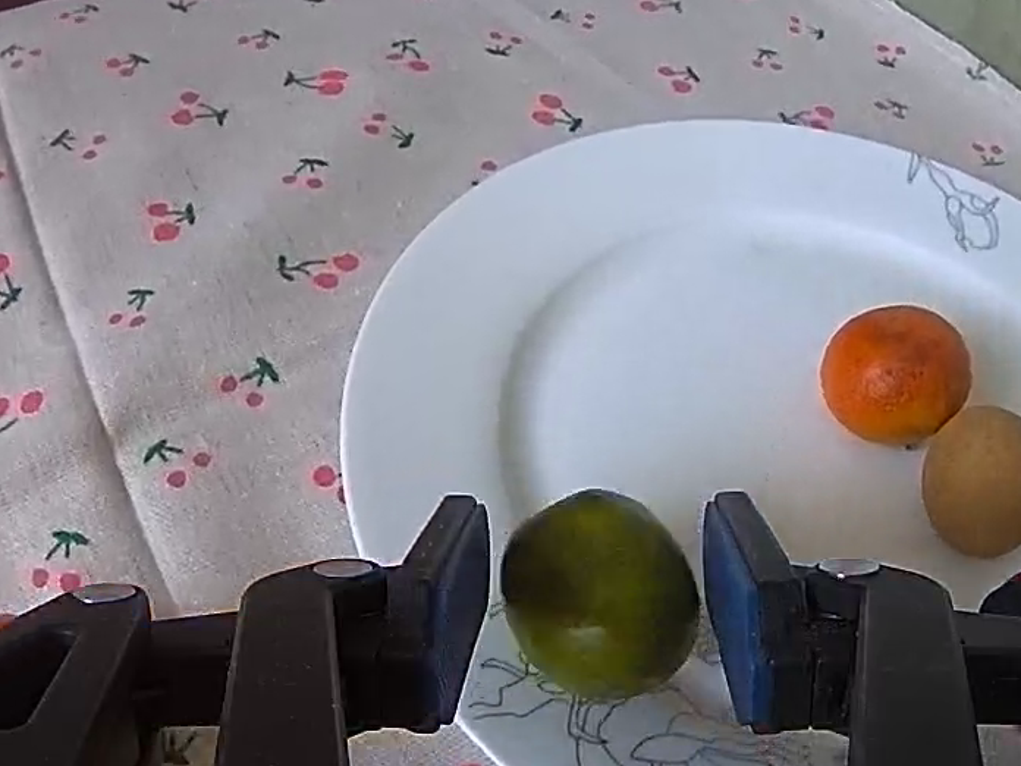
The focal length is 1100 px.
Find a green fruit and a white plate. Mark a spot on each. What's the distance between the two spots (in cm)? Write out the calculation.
Green fruit: at (597, 577), depth ≈ 13.5 cm
White plate: at (621, 311), depth ≈ 24.2 cm
Offset in the image plane ≈ 2.9 cm
Depth offset = 24.2 − 13.5 = 10.7 cm
Straight-line distance = √(offset in the image plane² + depth offset²) = √(2.9² + 10.7²) = 11.1 cm
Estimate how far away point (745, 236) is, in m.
0.27
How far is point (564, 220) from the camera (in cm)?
25.2
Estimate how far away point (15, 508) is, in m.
0.18
